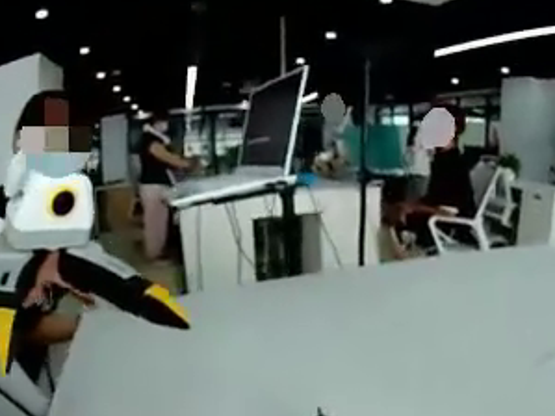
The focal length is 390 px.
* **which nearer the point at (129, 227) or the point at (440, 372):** the point at (440, 372)
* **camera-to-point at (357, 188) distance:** 225.1 centimetres
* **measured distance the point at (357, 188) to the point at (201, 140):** 317.3 centimetres
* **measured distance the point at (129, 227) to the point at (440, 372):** 493.6 centimetres
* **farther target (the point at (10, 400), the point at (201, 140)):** the point at (201, 140)
